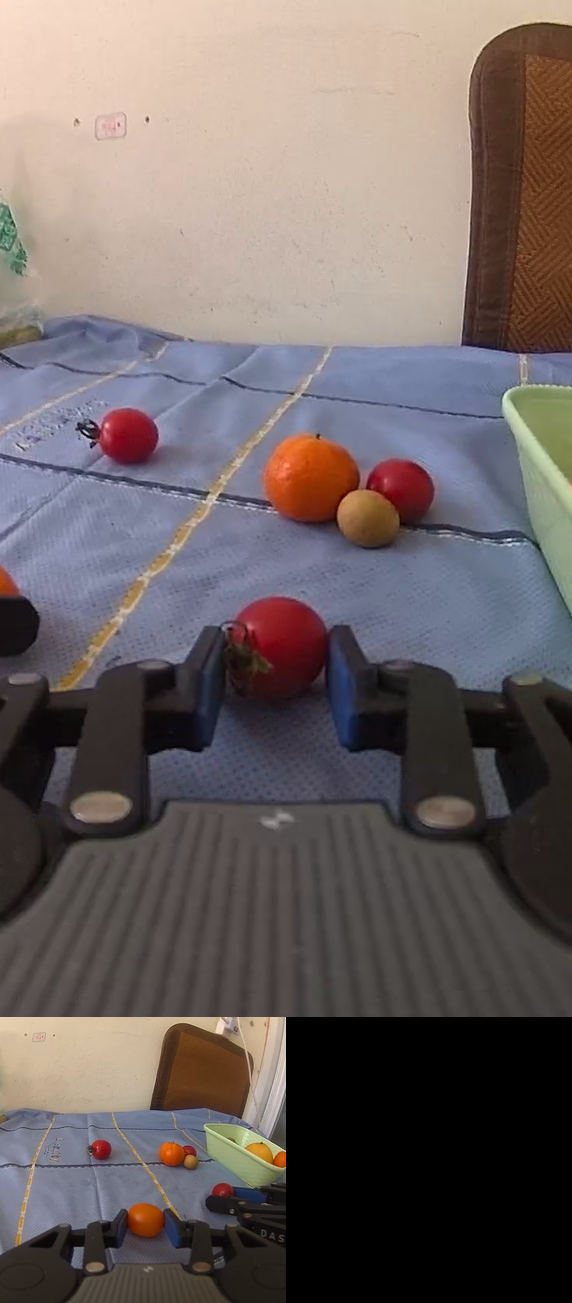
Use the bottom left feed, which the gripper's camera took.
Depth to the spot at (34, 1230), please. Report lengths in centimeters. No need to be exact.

Depth: 13 cm.

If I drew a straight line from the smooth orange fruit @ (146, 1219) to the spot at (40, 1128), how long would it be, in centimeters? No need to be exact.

Straight line: 33 cm.

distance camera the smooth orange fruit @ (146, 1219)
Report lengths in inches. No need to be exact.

Its depth is about 5 in.

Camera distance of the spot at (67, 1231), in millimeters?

Looks like 82 mm.

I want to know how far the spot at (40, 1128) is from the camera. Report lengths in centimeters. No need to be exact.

I'd estimate 34 cm.

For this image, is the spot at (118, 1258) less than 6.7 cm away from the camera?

nope

